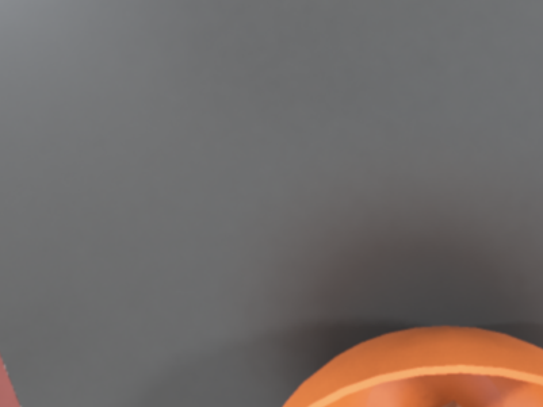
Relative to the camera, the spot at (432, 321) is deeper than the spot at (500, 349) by 2.1 inches.
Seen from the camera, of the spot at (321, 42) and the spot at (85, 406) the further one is the spot at (85, 406).
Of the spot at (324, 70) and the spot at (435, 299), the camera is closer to the spot at (324, 70).
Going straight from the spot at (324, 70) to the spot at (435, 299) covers 4.0 inches.
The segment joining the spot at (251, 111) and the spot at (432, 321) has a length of 4.4 inches.
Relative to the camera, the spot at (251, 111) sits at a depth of 9.1 inches.
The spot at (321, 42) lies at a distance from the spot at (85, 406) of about 7.7 inches.
